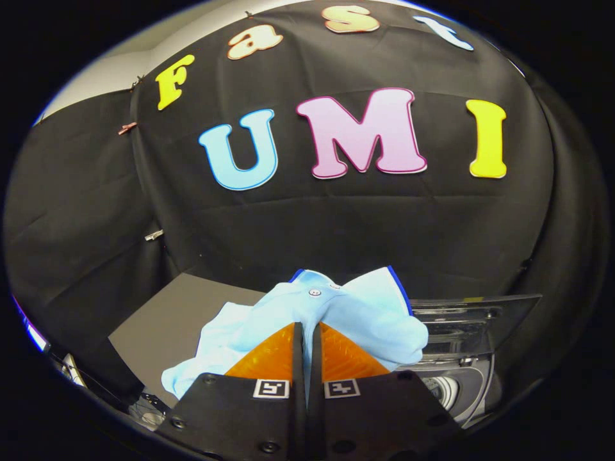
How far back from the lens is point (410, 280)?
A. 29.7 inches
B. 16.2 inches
A

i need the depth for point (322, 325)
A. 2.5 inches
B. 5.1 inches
B

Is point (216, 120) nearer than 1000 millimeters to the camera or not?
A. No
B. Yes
B

